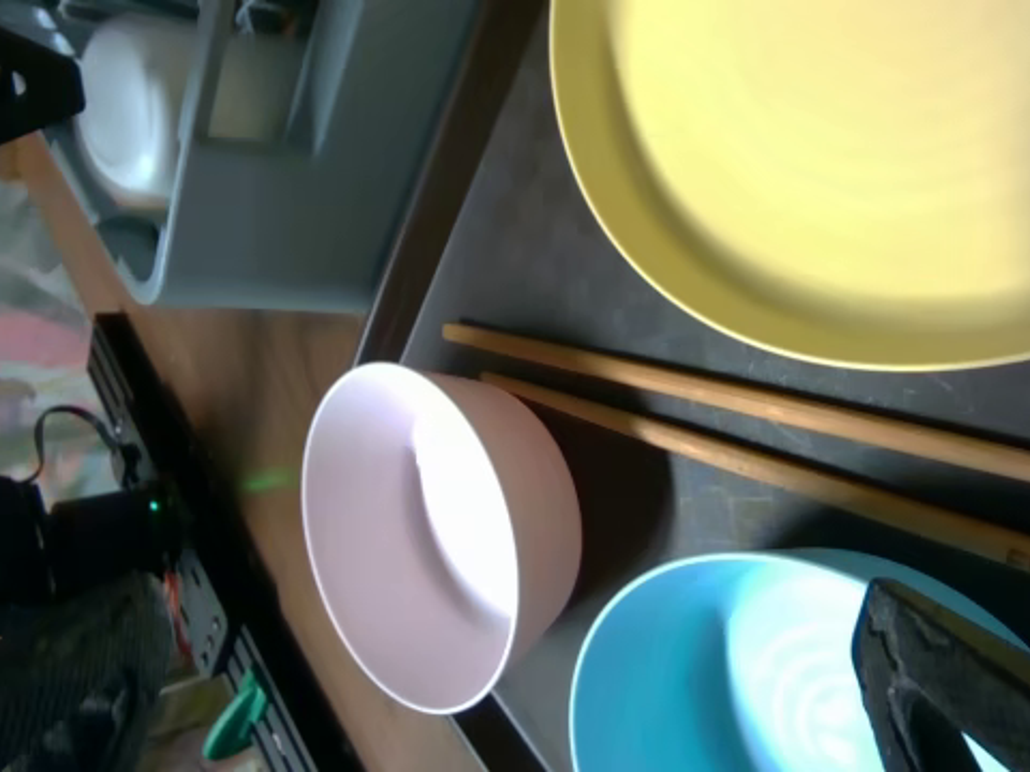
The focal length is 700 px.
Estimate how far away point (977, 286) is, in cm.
15.0
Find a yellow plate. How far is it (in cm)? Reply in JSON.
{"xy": [887, 172], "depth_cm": 16.2}
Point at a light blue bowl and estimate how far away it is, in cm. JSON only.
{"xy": [715, 687], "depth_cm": 20.3}
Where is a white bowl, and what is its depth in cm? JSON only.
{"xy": [438, 490], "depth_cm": 28.8}
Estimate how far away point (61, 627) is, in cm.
7.8
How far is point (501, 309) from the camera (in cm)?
25.6
